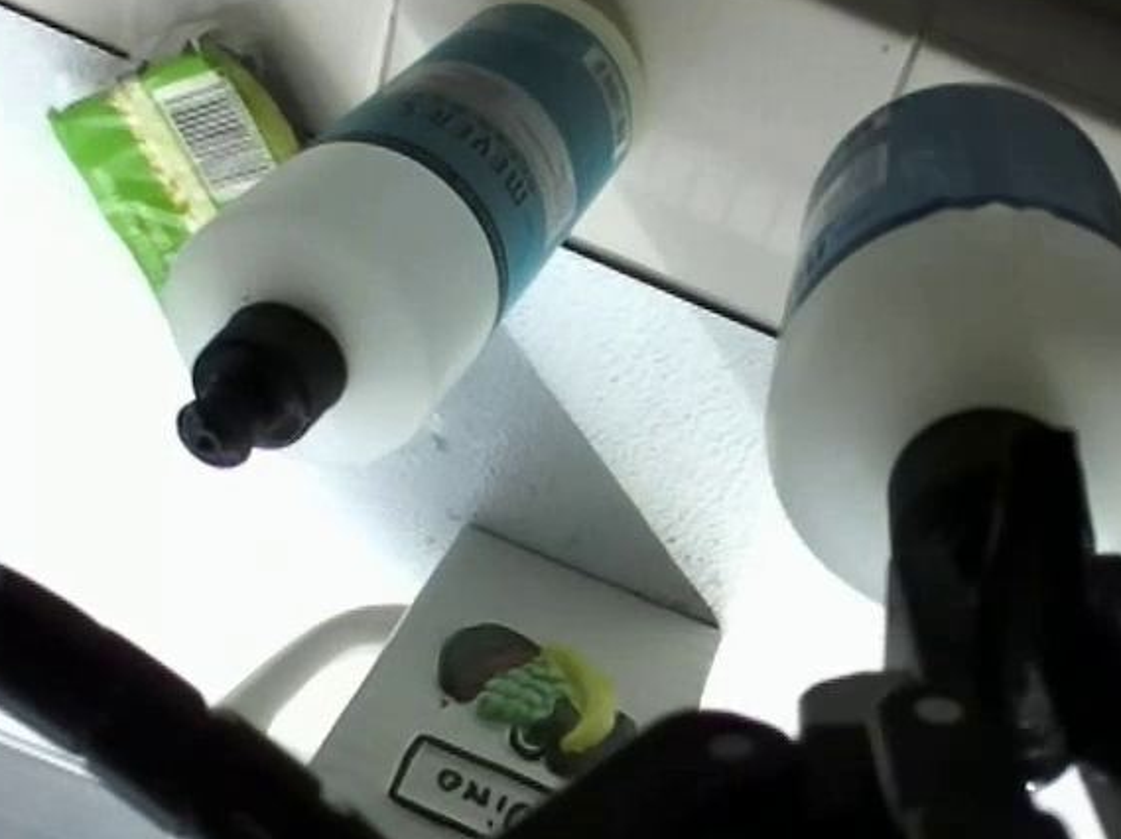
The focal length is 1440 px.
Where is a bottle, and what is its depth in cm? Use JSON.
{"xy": [339, 292], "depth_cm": 29.9}
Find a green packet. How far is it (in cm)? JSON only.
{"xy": [172, 140], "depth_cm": 46.1}
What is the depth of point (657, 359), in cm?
49.6
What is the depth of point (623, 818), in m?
0.110
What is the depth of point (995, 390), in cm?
18.6
